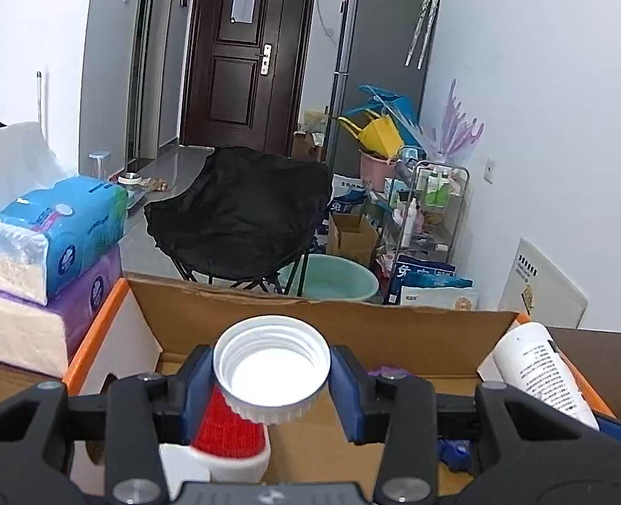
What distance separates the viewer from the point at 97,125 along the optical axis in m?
2.535

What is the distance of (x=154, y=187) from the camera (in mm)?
2764

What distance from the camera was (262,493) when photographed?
0.059 metres

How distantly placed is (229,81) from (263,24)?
659mm

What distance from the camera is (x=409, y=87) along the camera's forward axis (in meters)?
2.683

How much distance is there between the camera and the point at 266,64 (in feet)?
13.655

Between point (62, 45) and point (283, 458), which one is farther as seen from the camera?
point (62, 45)

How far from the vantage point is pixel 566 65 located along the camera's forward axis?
1150mm

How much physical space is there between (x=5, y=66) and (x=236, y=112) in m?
2.496

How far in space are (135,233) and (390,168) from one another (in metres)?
1.374

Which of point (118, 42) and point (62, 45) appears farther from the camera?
point (118, 42)

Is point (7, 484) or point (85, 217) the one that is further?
point (85, 217)

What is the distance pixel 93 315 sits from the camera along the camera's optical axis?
0.331 metres

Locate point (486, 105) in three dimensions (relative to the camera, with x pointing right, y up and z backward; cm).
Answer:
(73.4, 59.7, -174.8)

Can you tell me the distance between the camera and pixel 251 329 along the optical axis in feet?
0.491

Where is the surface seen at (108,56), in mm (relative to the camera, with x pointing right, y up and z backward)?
(-1229, 1210, -2470)

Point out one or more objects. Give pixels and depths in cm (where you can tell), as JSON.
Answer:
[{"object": "cardboard box", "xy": [325, 320]}, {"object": "white cap", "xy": [271, 367], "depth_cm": 14.6}, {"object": "red-and-white brush", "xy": [228, 428], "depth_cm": 22.1}]

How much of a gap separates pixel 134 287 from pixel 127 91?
3073 mm
